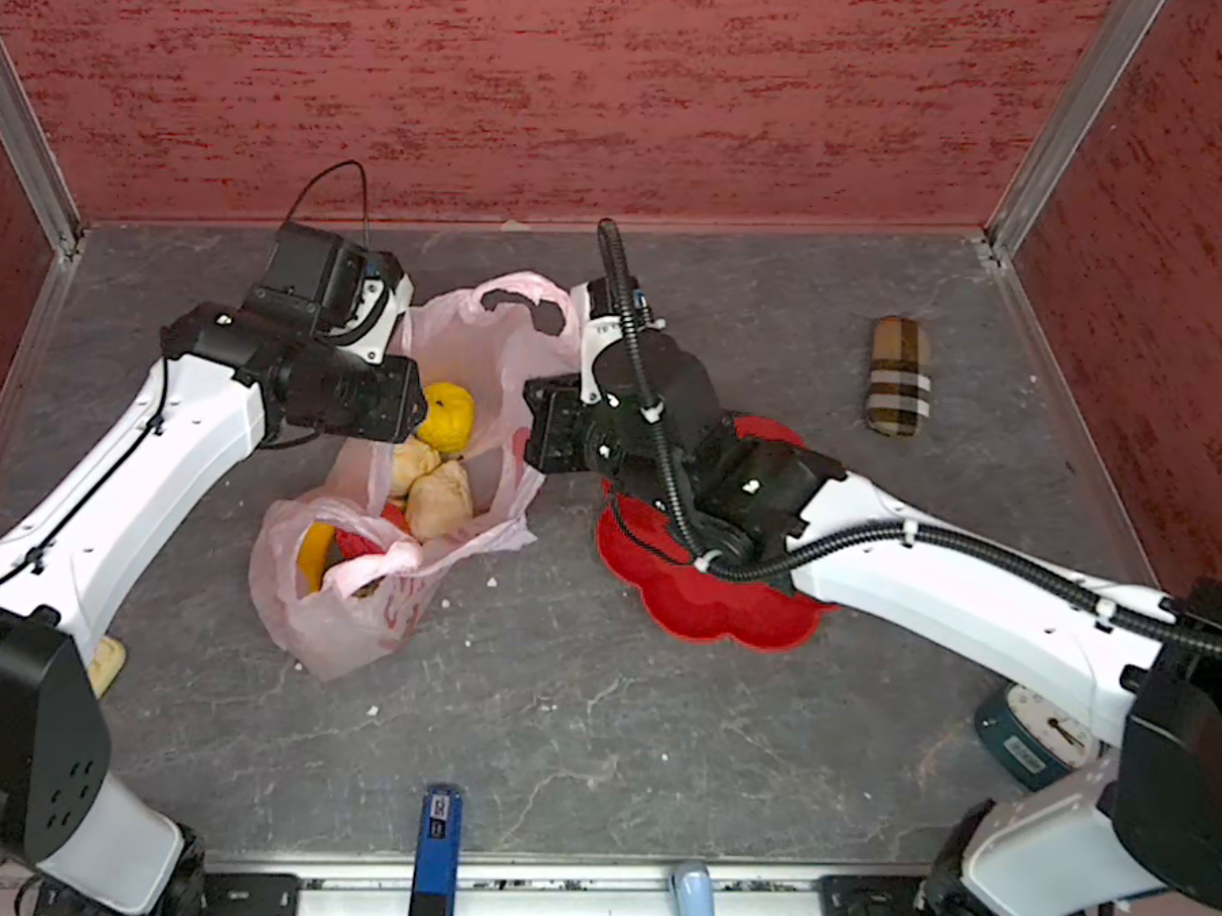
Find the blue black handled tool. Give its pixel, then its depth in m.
(444, 805), 0.781 m
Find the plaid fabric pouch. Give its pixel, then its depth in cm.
(901, 381), 105.6 cm
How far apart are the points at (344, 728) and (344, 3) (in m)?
0.704
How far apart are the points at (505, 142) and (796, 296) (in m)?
0.396
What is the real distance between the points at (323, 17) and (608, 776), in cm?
78.6
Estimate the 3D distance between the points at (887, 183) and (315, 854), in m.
0.963
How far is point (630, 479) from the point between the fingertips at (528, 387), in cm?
17.5
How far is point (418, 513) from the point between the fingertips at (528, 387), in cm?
20.4
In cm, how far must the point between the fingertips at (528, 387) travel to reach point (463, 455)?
21.9
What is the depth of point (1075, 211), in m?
1.157
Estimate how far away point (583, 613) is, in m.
0.923
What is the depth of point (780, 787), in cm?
82.8
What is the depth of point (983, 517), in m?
0.994
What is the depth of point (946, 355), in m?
1.120
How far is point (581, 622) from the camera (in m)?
0.918
